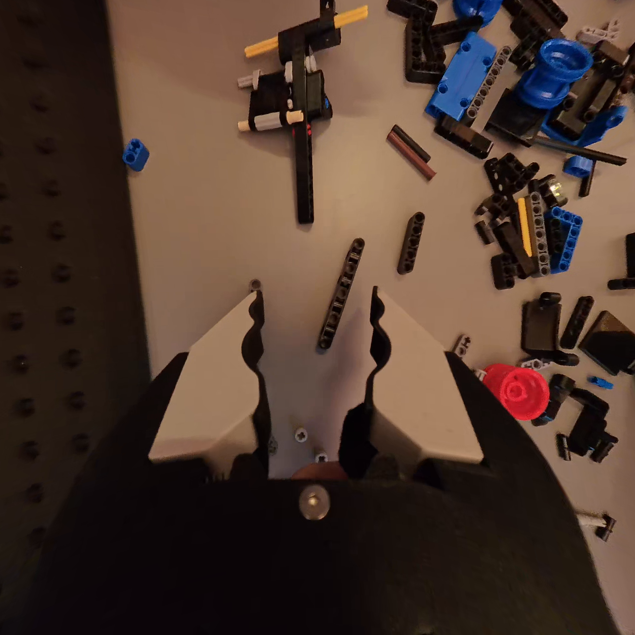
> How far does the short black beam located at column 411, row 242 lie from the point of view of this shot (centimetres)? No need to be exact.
17
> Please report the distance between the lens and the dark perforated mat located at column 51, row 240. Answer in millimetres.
134
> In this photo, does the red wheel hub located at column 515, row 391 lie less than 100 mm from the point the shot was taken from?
No
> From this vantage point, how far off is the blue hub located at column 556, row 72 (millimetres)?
155
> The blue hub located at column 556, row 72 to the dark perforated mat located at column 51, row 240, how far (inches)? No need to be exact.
12
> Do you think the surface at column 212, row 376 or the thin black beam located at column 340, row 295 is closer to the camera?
surface at column 212, row 376
